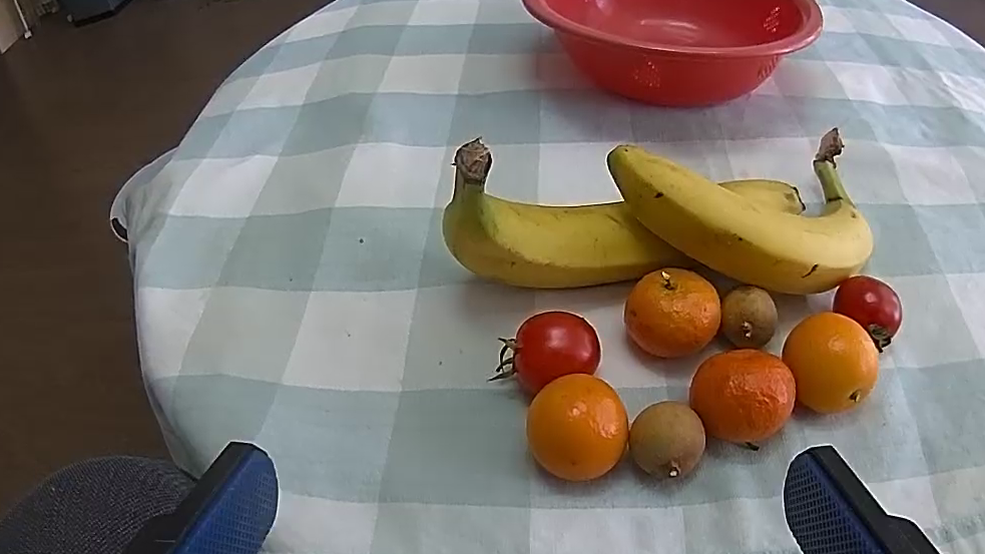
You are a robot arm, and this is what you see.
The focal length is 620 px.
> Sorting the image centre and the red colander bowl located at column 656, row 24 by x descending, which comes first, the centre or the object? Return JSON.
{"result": "the object"}
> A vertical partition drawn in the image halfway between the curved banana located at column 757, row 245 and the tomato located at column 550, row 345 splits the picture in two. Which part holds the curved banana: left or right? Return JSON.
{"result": "right"}
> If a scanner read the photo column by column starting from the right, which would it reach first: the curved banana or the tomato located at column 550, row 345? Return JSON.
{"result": "the curved banana"}
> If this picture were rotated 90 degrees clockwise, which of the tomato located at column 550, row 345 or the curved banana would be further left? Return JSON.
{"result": "the tomato"}
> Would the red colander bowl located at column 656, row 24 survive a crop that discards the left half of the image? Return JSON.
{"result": "yes"}
